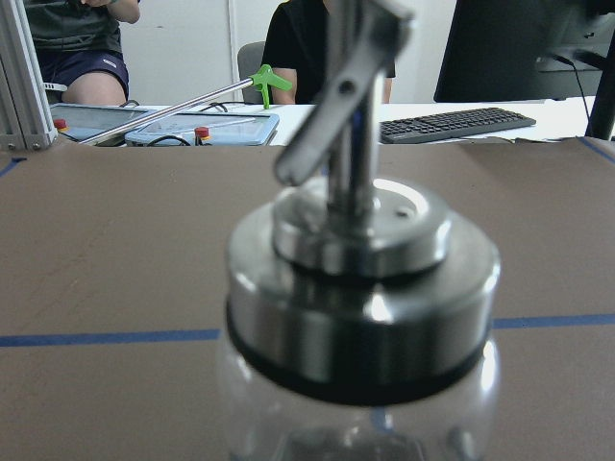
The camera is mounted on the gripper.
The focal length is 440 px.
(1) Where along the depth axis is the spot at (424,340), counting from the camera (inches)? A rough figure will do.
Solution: 7 in
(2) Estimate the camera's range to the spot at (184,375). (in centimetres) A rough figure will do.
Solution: 27 cm
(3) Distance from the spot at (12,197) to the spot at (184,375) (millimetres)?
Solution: 351 mm
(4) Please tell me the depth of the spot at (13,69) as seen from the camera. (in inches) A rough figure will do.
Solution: 22 in
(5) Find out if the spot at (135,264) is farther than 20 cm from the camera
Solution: Yep
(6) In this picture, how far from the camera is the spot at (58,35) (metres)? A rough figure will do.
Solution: 1.41 m
